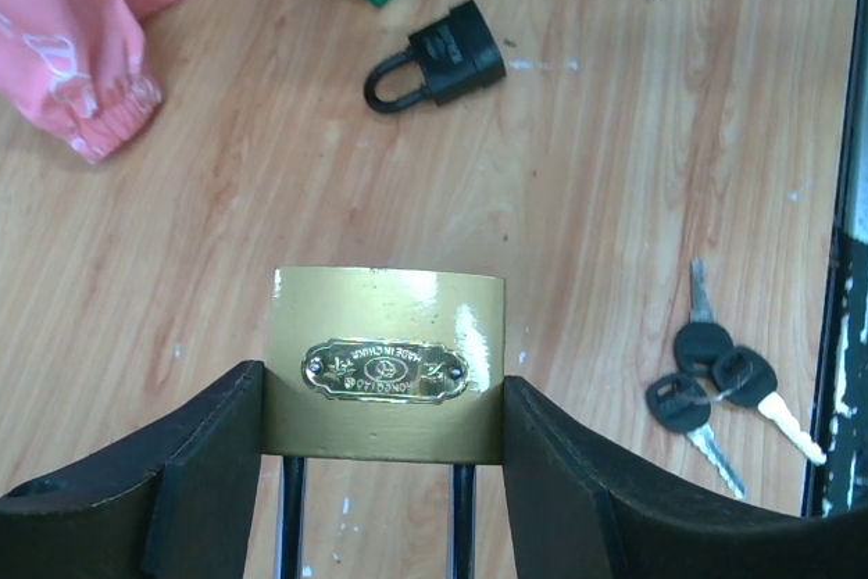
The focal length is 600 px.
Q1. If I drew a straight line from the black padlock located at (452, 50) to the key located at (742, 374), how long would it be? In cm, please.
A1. Approximately 24.5 cm.

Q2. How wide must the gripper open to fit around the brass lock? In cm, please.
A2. I'd estimate 5.5 cm.

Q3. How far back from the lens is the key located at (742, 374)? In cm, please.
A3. Approximately 28.1 cm.

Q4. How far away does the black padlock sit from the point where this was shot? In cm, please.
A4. It's about 36.9 cm away.

